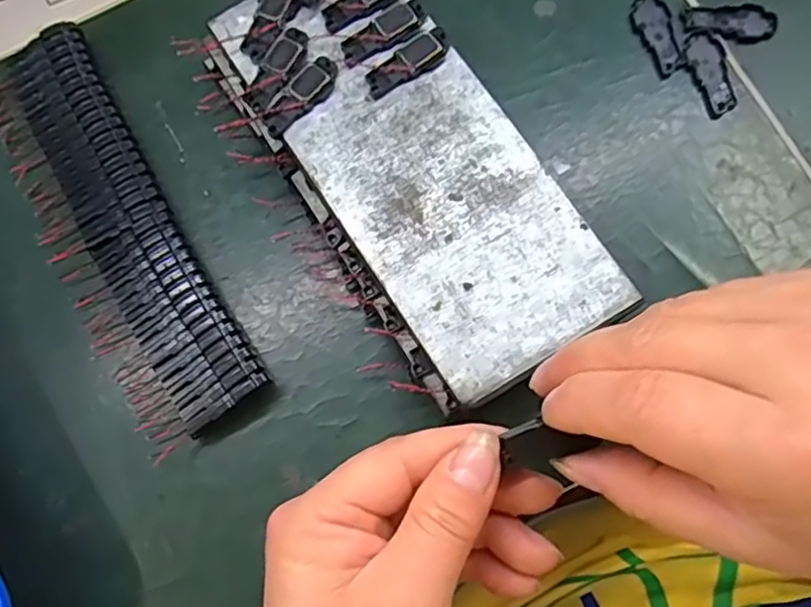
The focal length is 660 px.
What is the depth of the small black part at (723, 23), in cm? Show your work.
Edges: (683, 22), (777, 22)
True span ≈ 4.2 cm
Span in pixels = 777 - 683 = 94 px
Depth = focal length * true span / span in pixels = 660 * 4.2 / 94 = 29.5 cm
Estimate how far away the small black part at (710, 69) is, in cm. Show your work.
Edges: (694, 32), (729, 111)
True span ≈ 3.7 cm
Span in pixels = sqrt((729 - 694)^2 + (111 - 32)^2) = 86 px
Depth = focal length * true span / span in pixels = 660 * 3.7 / 86 = 28.4 cm
